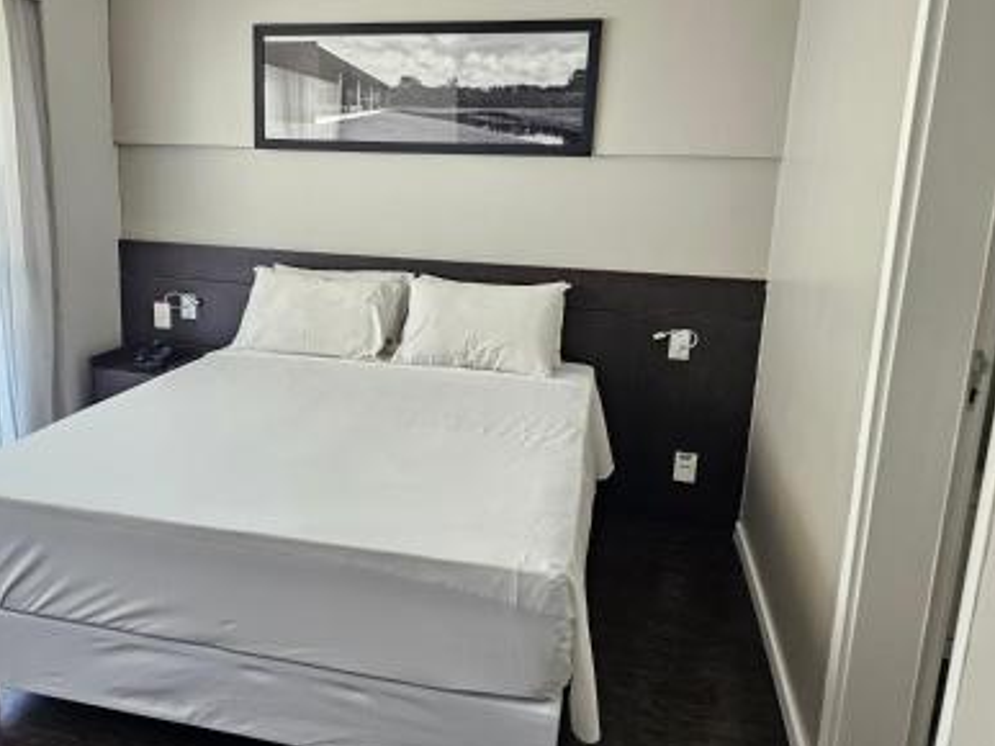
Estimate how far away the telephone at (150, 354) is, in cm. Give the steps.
Edge pixels: (132, 363), (174, 349)
Physical size across the view ≈ 19.8 cm
Size in pixels = √((174 − 132)² + (363 − 349)²) = 44 px
Focal length ≈ 810 px
Depth = focal length × physical size / size in pixels = 810 × 19.8 / 44 = 364.5 cm
